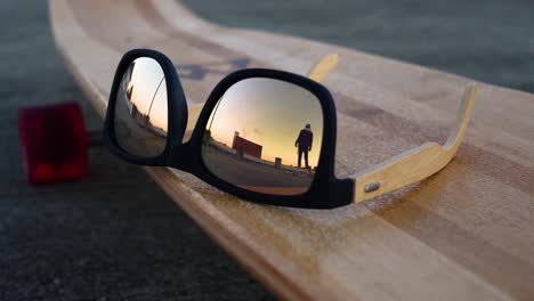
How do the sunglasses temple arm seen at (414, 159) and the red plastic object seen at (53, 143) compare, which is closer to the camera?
That's the sunglasses temple arm.

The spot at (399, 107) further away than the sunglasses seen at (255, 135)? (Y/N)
Y.

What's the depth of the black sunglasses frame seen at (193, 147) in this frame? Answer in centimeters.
Its depth is about 40.5 cm.

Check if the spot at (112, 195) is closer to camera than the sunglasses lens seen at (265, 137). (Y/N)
N.

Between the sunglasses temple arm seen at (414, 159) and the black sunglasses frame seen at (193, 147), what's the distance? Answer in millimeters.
About 98 mm.

